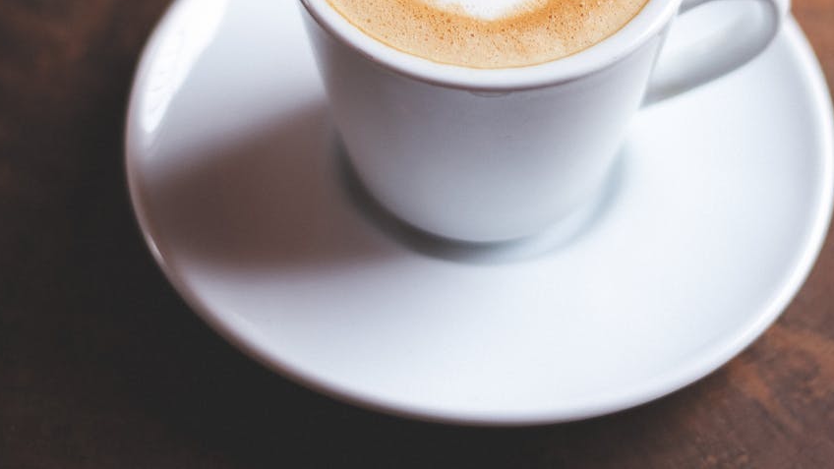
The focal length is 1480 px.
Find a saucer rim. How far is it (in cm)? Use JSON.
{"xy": [510, 418], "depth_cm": 28.4}
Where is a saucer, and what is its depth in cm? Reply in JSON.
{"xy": [463, 305], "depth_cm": 30.7}
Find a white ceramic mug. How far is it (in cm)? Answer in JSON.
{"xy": [525, 110], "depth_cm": 28.1}
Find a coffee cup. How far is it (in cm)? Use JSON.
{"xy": [505, 3], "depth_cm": 29.1}
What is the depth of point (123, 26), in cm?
37.0
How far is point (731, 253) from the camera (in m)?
0.313
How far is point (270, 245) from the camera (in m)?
0.313
